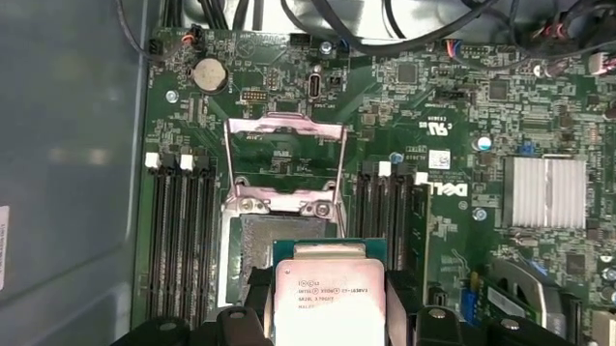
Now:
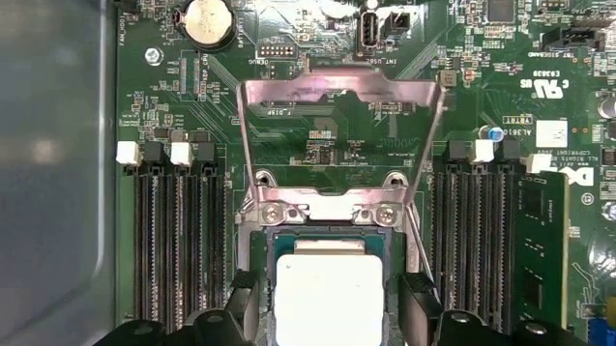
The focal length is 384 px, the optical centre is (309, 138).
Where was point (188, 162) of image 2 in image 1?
[191, 168]
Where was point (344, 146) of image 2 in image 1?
[297, 162]
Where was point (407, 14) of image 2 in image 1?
[340, 77]
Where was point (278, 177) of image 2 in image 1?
[251, 181]
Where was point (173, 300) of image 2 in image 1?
[175, 263]
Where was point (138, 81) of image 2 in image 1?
[160, 112]
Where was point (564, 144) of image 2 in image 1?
[447, 167]
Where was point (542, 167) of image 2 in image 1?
[421, 181]
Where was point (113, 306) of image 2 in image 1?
[133, 264]
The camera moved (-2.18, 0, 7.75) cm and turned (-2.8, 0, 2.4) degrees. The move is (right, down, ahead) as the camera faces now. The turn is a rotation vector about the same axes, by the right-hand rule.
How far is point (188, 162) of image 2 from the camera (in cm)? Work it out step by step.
Match in image 1: (191, 168)
Lens distortion: small
With the camera's turn undone = (191, 168) rotated by (2.8, 0, -2.4) degrees = (192, 154)
Disparity in y = 154 − 162 = -8 px, too small to triangulate
Estimated depth ≈ 14.5 cm
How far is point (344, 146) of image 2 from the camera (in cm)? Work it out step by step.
Match in image 1: (297, 162)
Lens distortion: small
With the camera's turn undone = (297, 162) rotated by (2.8, 0, -2.4) degrees = (298, 144)
Disparity in x = 298 − 344 = -46 px
Pixels from centre = 298 − 309 = -11 px
Depth = (focal length × move right − pixels from centre × move ahead) ÷ disparity = (384 × (-2.18) − (-11) × 7.75) ÷ (-46) = (-837.12 − (-85.25)) ÷ (-46) = -751.87 ÷ (-46) = 16.3 cm
